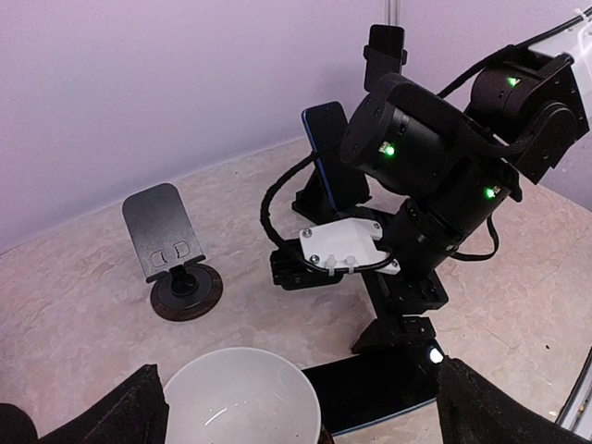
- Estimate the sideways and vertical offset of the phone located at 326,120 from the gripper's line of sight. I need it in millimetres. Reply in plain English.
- Needs 39 mm to the right and 24 mm up to point at the phone located at 326,120.
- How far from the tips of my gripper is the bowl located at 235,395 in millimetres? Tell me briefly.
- approx 169 mm
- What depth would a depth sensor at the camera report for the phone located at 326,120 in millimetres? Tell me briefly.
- Looks like 420 mm.
